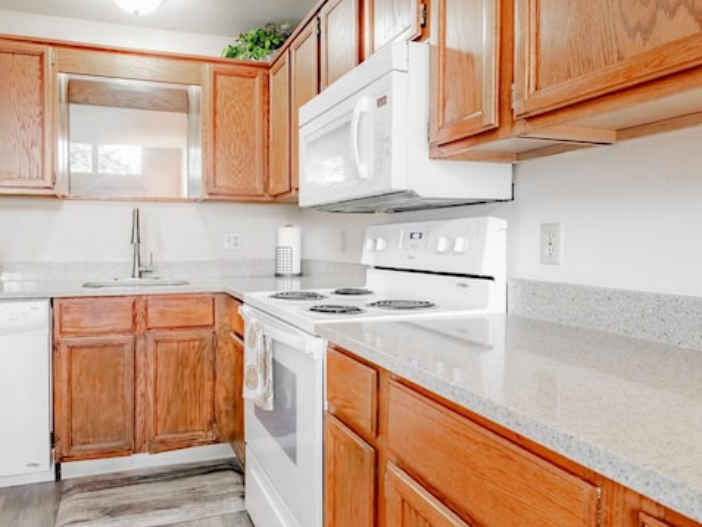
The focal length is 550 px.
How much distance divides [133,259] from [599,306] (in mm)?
2509

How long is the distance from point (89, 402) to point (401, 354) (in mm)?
1926

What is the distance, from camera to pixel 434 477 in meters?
0.95

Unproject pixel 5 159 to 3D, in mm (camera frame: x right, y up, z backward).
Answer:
(-1672, 502, -2541)

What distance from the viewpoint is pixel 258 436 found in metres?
1.97

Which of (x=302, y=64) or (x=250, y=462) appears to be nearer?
(x=250, y=462)

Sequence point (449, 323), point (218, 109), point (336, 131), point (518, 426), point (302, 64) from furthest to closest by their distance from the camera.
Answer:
point (218, 109) → point (302, 64) → point (336, 131) → point (449, 323) → point (518, 426)

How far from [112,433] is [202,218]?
1.34 m

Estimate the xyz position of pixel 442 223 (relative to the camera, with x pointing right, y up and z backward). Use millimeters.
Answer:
(294, 130, -1809)

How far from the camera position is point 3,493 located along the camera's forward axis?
2.25 metres

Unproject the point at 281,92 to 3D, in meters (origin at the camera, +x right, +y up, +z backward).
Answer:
(-0.36, 0.88, -2.81)

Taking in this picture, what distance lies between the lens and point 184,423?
2586mm

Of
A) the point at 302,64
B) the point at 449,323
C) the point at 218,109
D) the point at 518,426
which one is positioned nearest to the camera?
the point at 518,426

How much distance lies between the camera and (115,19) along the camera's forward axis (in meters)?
2.99

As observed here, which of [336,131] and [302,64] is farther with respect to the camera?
[302,64]

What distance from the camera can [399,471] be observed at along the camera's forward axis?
1.07 metres

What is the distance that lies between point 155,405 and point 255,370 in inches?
39.1

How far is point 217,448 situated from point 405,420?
1.96 metres

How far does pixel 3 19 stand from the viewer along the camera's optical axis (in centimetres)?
283

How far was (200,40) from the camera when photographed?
3.25 meters

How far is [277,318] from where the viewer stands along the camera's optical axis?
5.74 ft

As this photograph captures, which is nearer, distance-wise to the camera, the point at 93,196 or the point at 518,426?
the point at 518,426

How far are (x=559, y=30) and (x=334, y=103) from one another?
36.6 inches
